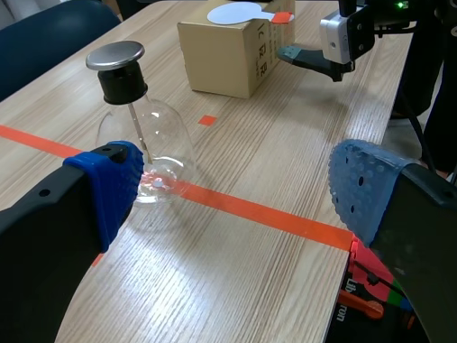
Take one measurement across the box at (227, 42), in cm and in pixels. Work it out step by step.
Real size ≈ 13.5 cm
Edges: (192, 14), (268, 74)
Apparent size = √((268 − 192)² + (74 − 14)²) = 97 px
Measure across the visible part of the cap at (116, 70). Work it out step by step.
Real size ≈ 5.3 cm
Edges: (114, 42), (119, 104)
Apparent size = √((119 − 114)² + (104 − 42)²) = 62 px
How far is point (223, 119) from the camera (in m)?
0.454
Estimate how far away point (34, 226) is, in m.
0.080
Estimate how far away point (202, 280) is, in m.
0.289
